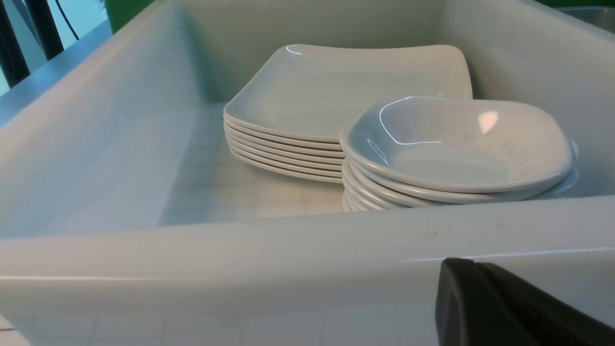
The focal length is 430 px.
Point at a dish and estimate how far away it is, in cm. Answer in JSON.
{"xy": [498, 150], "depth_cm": 28.3}
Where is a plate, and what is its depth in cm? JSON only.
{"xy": [314, 85], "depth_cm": 49.5}
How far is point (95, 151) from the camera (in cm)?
29.5
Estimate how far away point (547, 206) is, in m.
0.15
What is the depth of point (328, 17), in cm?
55.6
